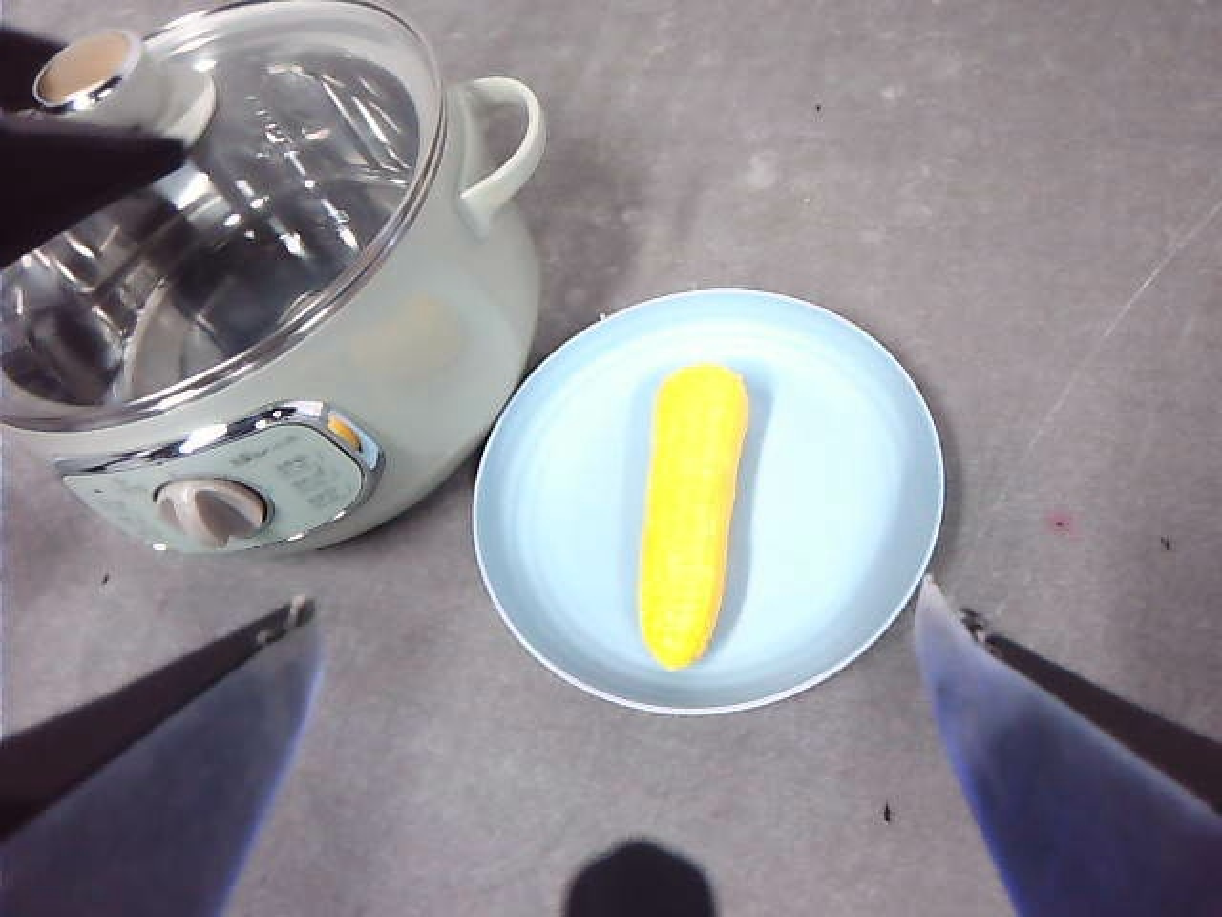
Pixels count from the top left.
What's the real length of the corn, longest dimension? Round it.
5 in
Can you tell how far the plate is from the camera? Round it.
14 in
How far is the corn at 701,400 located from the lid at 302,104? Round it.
10 in
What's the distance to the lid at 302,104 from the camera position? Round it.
17 in
